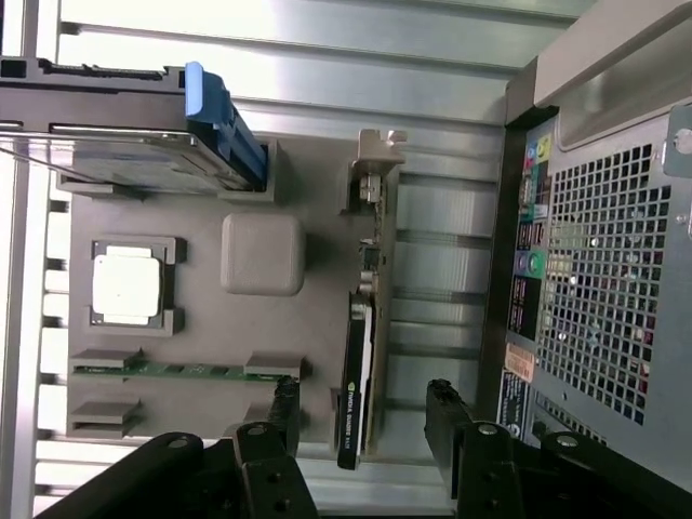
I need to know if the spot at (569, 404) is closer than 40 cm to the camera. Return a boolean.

True

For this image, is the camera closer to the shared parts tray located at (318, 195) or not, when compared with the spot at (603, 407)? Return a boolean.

False

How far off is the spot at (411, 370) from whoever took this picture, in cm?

About 30.2 cm

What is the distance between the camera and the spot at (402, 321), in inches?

About 11.8 in

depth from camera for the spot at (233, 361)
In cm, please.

About 29.2 cm

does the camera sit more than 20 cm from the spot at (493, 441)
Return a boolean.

False

